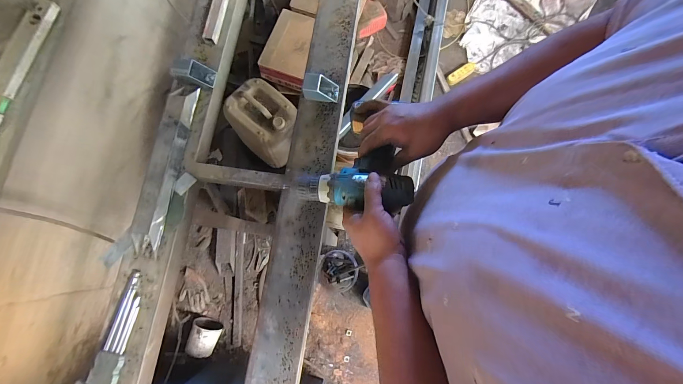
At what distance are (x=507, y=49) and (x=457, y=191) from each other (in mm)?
1631

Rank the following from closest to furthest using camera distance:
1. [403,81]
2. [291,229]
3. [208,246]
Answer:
[291,229], [208,246], [403,81]

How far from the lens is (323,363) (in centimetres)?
127.0

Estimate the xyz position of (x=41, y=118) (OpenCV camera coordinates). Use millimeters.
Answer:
(-874, -214, 842)

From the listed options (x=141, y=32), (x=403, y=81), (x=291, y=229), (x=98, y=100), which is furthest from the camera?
(x=403, y=81)

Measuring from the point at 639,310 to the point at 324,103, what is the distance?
0.591m

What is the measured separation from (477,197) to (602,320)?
16.1 cm

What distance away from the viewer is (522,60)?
0.400 metres

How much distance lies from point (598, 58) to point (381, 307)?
336 millimetres

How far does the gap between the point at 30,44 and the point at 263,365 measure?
36.48 inches

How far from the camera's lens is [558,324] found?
0.542 ft

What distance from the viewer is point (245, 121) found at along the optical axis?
1097 mm

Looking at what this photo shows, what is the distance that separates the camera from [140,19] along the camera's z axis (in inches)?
44.10

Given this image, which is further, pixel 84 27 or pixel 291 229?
pixel 84 27

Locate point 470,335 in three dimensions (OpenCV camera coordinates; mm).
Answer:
(97, 108, 218)

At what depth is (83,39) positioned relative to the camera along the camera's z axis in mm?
920

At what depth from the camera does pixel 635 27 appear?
9.56 inches

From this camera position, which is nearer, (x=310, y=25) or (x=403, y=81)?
(x=310, y=25)

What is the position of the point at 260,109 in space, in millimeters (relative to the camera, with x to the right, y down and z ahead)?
(-315, -322, 1126)

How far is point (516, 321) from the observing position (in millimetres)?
187

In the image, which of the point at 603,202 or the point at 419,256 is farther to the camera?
the point at 419,256

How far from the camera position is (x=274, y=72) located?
3.728ft

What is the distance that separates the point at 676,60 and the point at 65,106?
4.313 feet
